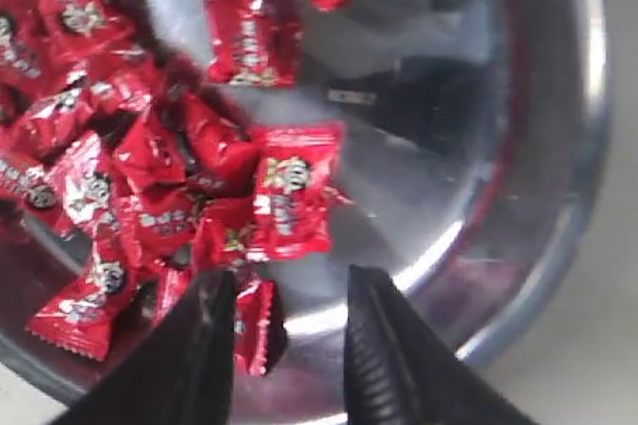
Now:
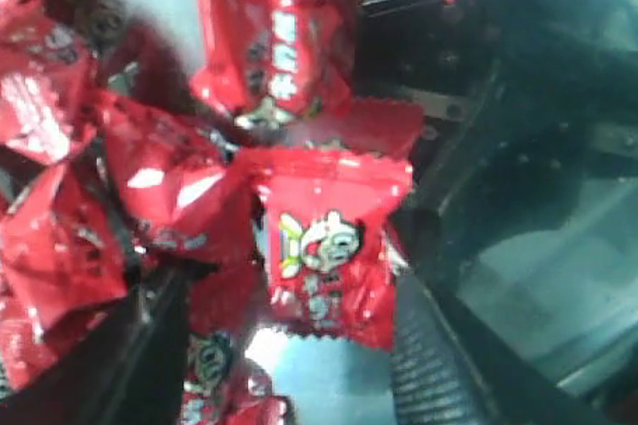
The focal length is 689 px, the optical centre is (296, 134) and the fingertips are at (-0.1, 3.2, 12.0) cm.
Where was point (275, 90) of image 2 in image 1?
[247, 62]
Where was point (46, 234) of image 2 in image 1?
[140, 146]
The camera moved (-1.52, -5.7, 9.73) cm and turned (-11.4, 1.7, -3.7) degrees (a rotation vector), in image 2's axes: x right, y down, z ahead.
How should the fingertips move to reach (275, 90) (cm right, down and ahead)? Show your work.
Same point in image 1: (247, 62)
Lens distortion: small
Without the rotation = (247, 62) rotated by (11.4, -1.7, 3.7) degrees = (233, -86)
Parallax in y = -86 - 90 = -176 px
Pixels from centre = -86 - 134 = -220 px
Depth = (focal length · move down - pixels from centre · move ahead) / parallax = (689 · (-5.7) - (-220) · 9.73) / (-176) = (-3927.3 - (-2140.6)) / (-176) = -1786.7 / (-176) = 10.2 cm
Right of the camera = (x - centre x) · depth / focal length = (275 - 296) · 10.2 / 689 = -0.3 cm
Down from the camera = (y - centre y) · depth / focal length = (90 - 134) · 10.2 / 689 = -0.7 cm
From the fingertips = (right, down, depth) - fingertips = (-0.3, -0.7, 10.2) - (-0.1, 3.2, 12.0) = (-0.2, -3.9, -1.8) cm
Between the fingers? no
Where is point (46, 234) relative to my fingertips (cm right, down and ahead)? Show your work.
Same point in image 1: (140, 146)
Lens distortion: small
Without the rotation = (140, 146) rotated by (11.4, -1.7, 3.7) degrees = (119, -4)
Parallax in y = -4 - 234 = -238 px
Pixels from centre = -4 - 134 = -138 px
Depth = (focal length · move down - pixels from centre · move ahead) / parallax = (689 · (-5.7) - (-138) · 9.73) / (-238) = (-3927.3 - (-1342.74)) / (-238) = -2584.56 / (-238) = 10.9 cm
Right of the camera = (x - centre x) · depth / focal length = (46 - 296) · 10.9 / 689 = -4.0 cm
Down from the camera = (y - centre y) · depth / focal length = (234 - 134) · 10.9 / 689 = 1.6 cm
From the fingertips = (right, down, depth) - fingertips = (-4.0, 1.6, 10.9) - (-0.1, 3.2, 12.0) = (-3.9, -1.6, -1.1) cm
Between the fingers? maybe
